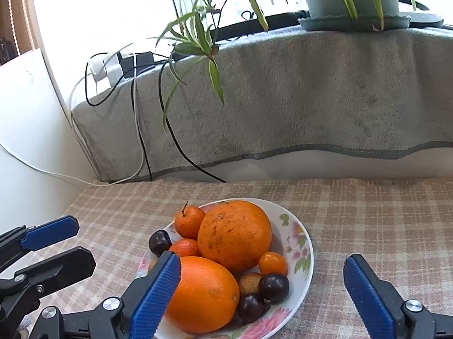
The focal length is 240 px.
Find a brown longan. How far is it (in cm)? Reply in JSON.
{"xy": [250, 283], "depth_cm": 19.3}
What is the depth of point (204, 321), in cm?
15.6
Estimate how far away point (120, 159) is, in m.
0.457
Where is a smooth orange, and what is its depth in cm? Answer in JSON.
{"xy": [202, 296], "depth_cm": 15.7}
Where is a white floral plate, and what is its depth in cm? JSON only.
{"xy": [294, 288], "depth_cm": 18.3}
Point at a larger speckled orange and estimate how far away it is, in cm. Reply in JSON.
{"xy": [234, 236], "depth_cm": 19.9}
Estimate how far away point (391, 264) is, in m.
0.202
